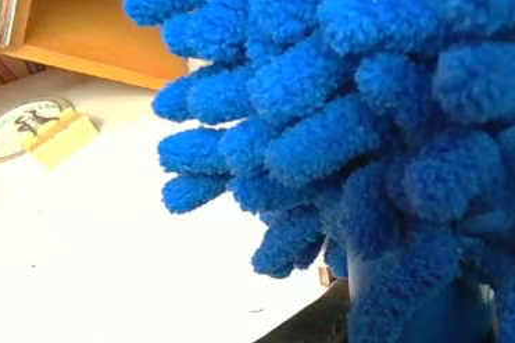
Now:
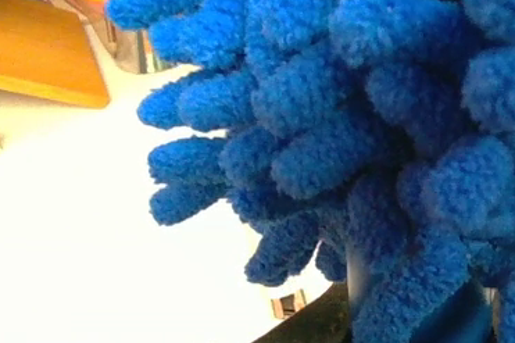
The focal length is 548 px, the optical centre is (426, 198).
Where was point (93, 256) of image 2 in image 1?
[165, 225]
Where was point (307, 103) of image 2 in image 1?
moved
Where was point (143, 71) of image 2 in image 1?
hidden
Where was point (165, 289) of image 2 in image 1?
[225, 256]
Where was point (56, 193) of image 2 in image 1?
[139, 169]
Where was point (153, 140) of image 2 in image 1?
hidden
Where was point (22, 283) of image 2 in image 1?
[104, 248]
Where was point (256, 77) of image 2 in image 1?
moved
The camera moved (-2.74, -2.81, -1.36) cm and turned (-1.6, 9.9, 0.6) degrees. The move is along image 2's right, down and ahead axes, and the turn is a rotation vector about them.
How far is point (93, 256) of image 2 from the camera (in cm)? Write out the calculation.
Match in image 1: (165, 225)
Lens distortion: small
Without the rotation = (165, 225) rotated by (1.6, -9.9, -0.6) degrees = (38, 215)
Parallax in x = 38 - 93 = -55 px
Pixels from centre = 38 - 426 = -388 px
Depth = (focal length * move right - pixels from centre * move ahead) / parallax = (548 * (-2.74) - (-388) * (-1.36)) / (-55) = (-1501.52 - 527.68) / (-55) = -2029.2 / (-55) = 36.9 cm
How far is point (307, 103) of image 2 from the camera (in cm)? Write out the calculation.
Match in image 1: it moved, so can't triangulate
Depth ~ 6.7 cm
